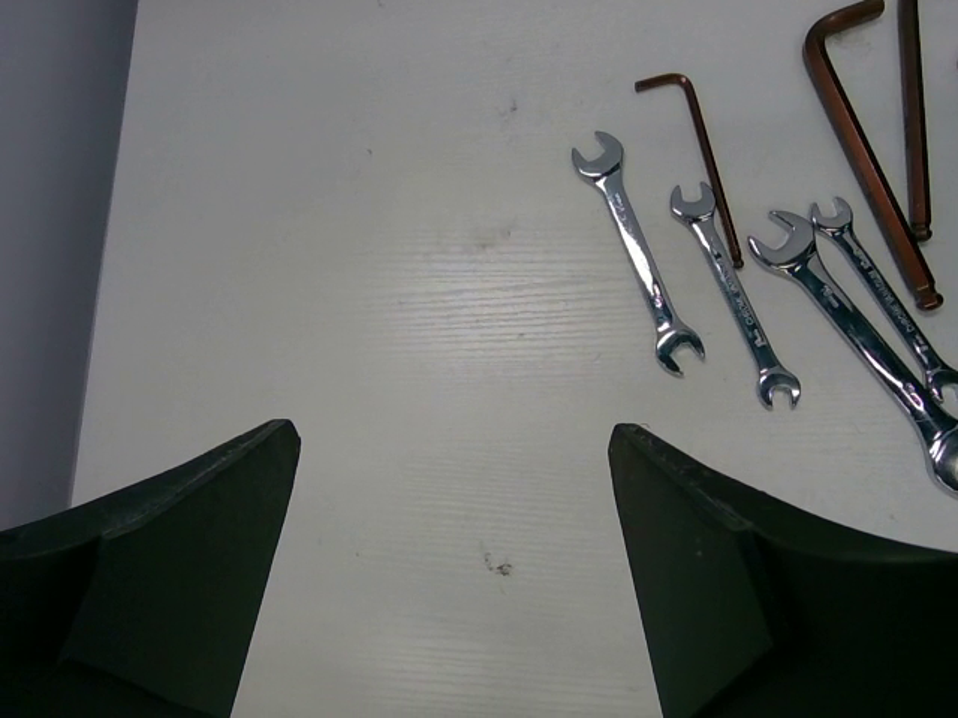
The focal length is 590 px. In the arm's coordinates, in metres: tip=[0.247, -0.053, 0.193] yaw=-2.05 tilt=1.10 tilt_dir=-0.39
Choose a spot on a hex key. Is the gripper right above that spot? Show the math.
Hex key: at (859, 153)
Where the gripper would land: (518, 467)
Offset right in the picture ~ 0.186 m
Offset up in the picture ~ 0.163 m
Picture right, in the arm's axes = (cos(yaw), sin(yaw)) = (cos(-2.05), sin(-2.05)) = (-0.461, -0.887)
Picture up, in the arm's axes = (-sin(yaw), cos(yaw)) = (0.887, -0.461)
Move = offset right * picture right + offset up * picture up = 0.186 * (-0.461, -0.887) + 0.163 * (0.887, -0.461) = (0.059, -0.240) m
New position = tip + move = (0.247, -0.053) + (0.059, -0.240) = (0.306, -0.293) m
Distance to move = sqrt(0.059**2 + (-0.240)**2) = 0.247 m
Lined up (within 0.02 m)? 0.247 >= 0.02, so no
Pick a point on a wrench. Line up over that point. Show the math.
Wrench: at (696, 216)
Where the gripper would land: (518, 467)
Offset right in the picture ~ 0.102 m
Offset up in the picture ~ 0.138 m
Picture right, in the arm's axes = (cos(yaw), sin(yaw)) = (cos(-2.05), sin(-2.05)) = (-0.461, -0.887)
Picture up, in the arm's axes = (-sin(yaw), cos(yaw)) = (0.887, -0.461)
Move = offset right * picture right + offset up * picture up = 0.102 * (-0.461, -0.887) + 0.138 * (0.887, -0.461) = (0.075, -0.154) m
New position = tip + move = (0.247, -0.053) + (0.075, -0.154) = (0.322, -0.207) m
Distance to move = sqrt(0.075**2 + (-0.154)**2) = 0.171 m
Lined up before moving (within 0.02 m)? 0.171 >= 0.02, so no
